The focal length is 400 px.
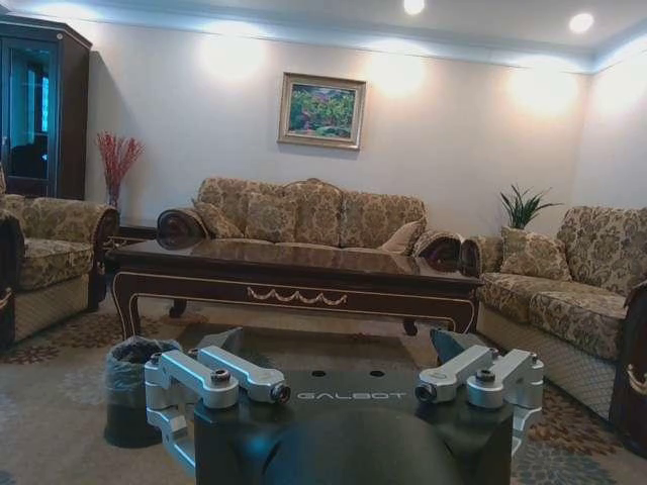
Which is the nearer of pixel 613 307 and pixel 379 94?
pixel 613 307

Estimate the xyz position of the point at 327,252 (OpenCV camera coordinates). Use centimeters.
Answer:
(5.3, 4.2, 246.5)

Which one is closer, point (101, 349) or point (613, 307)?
point (613, 307)

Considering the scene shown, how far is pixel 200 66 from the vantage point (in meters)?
3.711

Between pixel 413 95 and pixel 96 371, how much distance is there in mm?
3462

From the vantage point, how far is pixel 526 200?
3.925 metres

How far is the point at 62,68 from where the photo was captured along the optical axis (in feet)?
10.773

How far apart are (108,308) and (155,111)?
2063mm

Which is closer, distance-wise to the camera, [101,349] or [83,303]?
[101,349]

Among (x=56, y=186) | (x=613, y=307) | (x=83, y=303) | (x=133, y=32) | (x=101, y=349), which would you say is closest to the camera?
(x=613, y=307)

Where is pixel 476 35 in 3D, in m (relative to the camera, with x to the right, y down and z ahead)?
(1.508, -2.000, 3.738)

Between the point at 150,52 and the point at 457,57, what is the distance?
2922 millimetres

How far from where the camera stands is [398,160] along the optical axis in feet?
12.635

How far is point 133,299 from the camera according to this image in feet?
5.919

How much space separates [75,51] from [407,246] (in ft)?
10.904

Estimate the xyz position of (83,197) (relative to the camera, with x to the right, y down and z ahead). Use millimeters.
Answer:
(-2216, -452, 3707)

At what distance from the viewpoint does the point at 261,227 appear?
3.376m

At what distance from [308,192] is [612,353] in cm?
257.3

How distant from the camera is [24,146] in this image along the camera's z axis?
3.431m

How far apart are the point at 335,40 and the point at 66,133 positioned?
8.431 feet

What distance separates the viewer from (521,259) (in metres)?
2.530

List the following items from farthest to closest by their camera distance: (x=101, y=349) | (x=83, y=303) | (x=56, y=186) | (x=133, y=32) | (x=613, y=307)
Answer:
(x=133, y=32) → (x=56, y=186) → (x=83, y=303) → (x=101, y=349) → (x=613, y=307)

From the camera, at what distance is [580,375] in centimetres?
171.3
